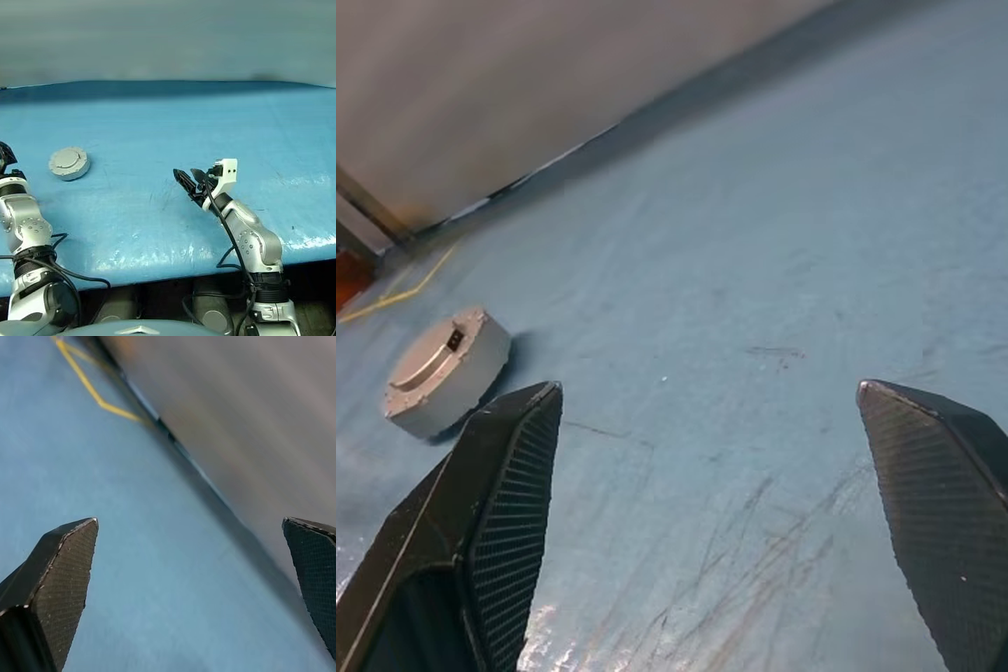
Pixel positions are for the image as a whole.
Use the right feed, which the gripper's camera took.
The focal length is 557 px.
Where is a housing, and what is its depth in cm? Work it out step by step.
Location: (448, 369)
Opposite edges: (399, 424), (495, 319)
Size in pixels = √((495 − 399)² + (424 − 319)²) = 142 px
Actual size ≈ 8.7 cm
Depth = focal length × actual size ÷ size in pixels = 557 × 8.7 ÷ 142 = 34.1 cm
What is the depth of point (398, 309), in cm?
70.8
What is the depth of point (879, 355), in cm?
19.1
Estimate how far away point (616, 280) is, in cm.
36.1
